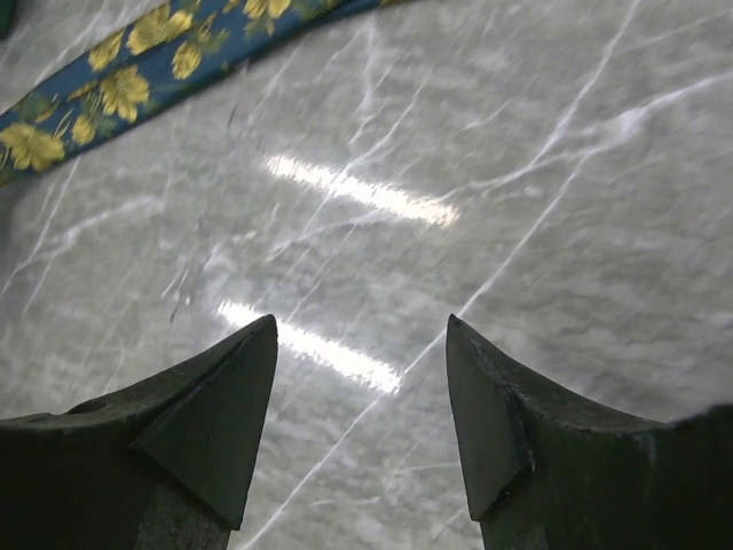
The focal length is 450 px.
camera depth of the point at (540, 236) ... 23.5 cm
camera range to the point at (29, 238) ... 35.9 cm
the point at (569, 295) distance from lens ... 23.1 cm
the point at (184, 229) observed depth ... 30.9 cm
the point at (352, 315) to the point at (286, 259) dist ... 5.6 cm
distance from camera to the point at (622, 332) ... 22.2 cm
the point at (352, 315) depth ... 26.9 cm
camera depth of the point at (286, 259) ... 28.3 cm
